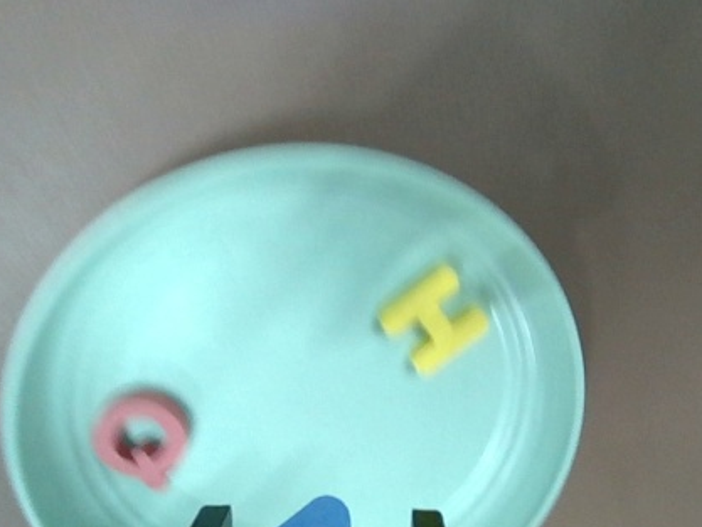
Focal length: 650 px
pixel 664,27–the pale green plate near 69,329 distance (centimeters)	22.2
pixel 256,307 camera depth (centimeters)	22.9
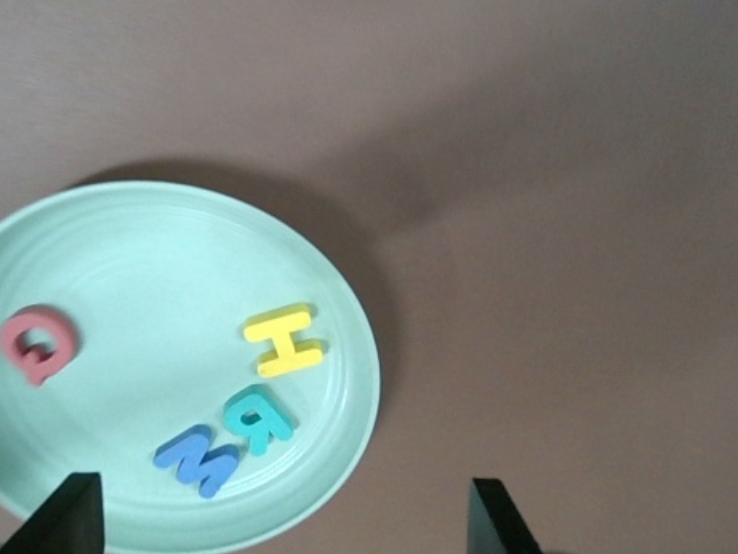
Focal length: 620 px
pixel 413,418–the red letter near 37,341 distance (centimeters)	18.9
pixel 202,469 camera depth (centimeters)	31.1
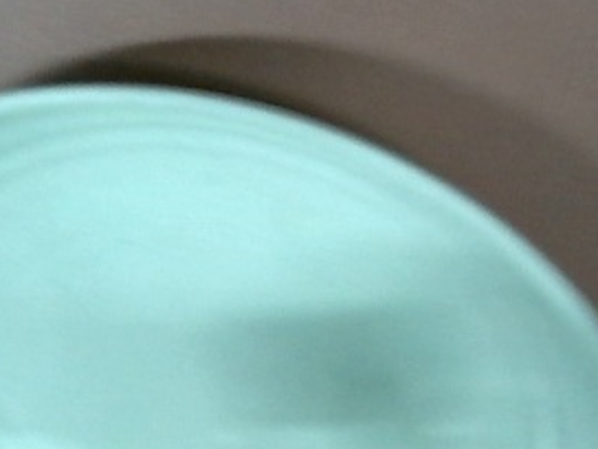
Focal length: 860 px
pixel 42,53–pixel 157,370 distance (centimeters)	7.3
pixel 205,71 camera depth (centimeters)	16.1
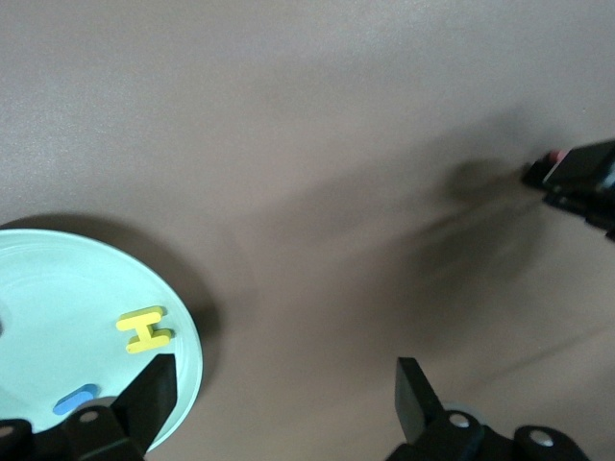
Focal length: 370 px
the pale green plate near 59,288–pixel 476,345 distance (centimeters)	34.9
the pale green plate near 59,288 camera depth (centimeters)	25.5
